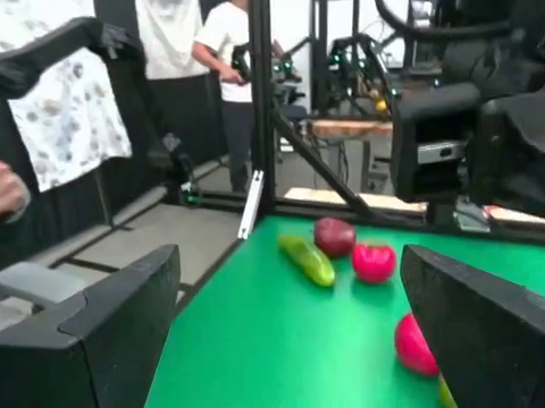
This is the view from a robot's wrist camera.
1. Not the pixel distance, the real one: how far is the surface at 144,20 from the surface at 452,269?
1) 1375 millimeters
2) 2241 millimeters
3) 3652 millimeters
3) 3652 millimeters
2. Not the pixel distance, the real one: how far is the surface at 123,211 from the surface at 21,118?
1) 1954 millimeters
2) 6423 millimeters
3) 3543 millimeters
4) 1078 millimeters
4) 1078 millimeters
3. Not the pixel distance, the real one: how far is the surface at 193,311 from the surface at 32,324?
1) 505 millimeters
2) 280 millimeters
1) 505 millimeters
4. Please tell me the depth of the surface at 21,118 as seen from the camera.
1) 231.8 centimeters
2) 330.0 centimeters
1) 231.8 centimeters
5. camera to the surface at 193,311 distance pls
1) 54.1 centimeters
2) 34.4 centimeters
1) 54.1 centimeters
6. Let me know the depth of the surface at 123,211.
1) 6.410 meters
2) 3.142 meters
2) 3.142 meters
